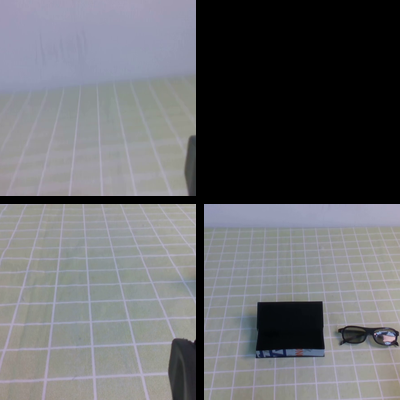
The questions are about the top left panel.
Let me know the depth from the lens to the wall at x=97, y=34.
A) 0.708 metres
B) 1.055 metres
A
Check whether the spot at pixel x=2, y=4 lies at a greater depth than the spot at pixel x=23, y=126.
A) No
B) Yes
B
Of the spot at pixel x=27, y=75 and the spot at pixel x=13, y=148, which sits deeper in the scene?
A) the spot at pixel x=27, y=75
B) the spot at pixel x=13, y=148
A
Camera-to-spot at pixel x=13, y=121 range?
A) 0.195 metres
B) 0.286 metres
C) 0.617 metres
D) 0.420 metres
C
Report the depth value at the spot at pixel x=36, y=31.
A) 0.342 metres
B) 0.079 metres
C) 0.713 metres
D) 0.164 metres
C
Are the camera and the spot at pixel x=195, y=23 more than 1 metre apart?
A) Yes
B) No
B
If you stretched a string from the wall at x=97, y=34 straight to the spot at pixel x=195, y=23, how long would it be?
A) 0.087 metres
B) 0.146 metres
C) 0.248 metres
C
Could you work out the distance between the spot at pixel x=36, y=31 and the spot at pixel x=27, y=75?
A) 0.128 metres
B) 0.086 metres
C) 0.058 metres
A
